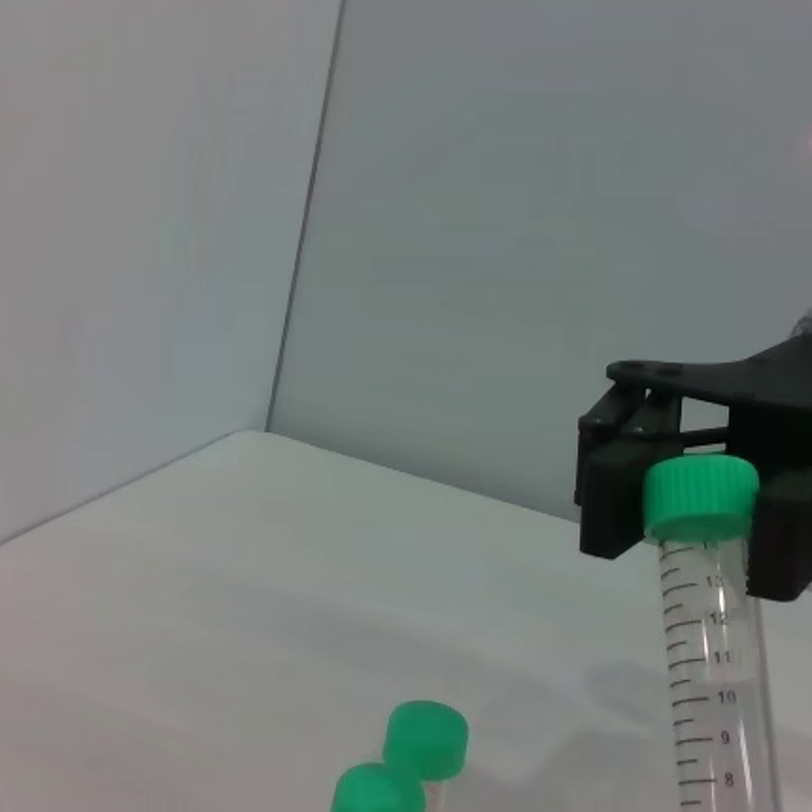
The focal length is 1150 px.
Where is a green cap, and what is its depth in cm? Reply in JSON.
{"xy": [427, 731], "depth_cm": 27.7}
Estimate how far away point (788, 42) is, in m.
0.730
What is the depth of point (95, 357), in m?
0.613
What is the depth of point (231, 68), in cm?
65.6
